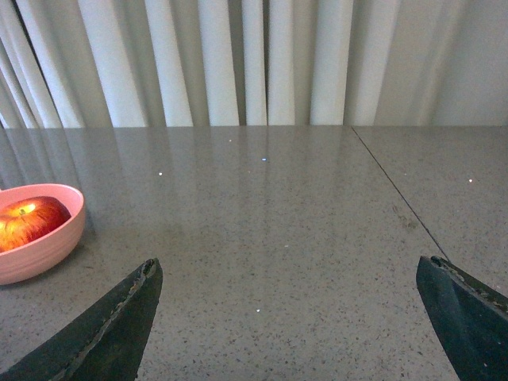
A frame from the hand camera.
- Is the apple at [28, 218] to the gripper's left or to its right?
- left
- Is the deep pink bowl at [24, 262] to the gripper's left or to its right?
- left
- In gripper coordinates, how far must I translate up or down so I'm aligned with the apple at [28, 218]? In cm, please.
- down 10.9cm
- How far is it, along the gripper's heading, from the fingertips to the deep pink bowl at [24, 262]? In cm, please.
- 14.2cm
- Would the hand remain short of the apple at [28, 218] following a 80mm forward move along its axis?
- yep
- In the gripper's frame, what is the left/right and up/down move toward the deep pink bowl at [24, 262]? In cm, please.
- left 22.1cm and down 12.9cm
